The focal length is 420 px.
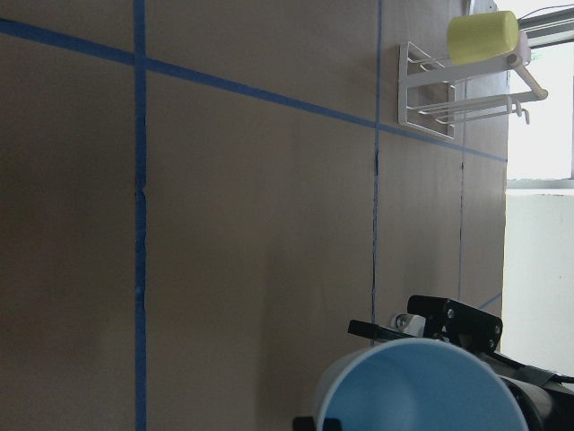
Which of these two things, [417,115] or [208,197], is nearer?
[208,197]

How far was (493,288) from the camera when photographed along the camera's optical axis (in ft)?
3.88

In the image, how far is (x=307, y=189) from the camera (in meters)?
0.51

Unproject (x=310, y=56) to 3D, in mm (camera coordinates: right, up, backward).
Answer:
(28, 194, -501)

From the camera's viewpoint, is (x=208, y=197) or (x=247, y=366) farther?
(x=247, y=366)

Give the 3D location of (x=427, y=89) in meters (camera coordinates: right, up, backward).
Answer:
(0.255, 0.235, -0.762)

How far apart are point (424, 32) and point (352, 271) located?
463 millimetres

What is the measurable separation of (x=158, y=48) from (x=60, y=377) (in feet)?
0.87

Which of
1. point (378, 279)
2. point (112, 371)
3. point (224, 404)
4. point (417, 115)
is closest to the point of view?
point (112, 371)

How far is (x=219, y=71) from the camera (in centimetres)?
39.5

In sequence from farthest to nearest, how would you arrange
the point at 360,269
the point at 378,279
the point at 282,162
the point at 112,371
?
the point at 378,279, the point at 360,269, the point at 282,162, the point at 112,371

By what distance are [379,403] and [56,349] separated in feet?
0.74

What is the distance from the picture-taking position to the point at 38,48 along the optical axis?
0.28 metres

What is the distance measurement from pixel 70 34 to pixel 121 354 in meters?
0.24

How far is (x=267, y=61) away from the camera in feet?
1.46

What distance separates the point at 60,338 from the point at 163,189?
137 millimetres

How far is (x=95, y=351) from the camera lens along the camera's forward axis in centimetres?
31.6

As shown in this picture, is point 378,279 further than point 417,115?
No

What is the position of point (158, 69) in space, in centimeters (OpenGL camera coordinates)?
(-10.7, 12.3, -34.6)

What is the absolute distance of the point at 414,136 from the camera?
0.73 m

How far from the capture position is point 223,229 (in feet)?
1.34

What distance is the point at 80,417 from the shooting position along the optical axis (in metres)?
0.31

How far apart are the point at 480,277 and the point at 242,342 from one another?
845mm
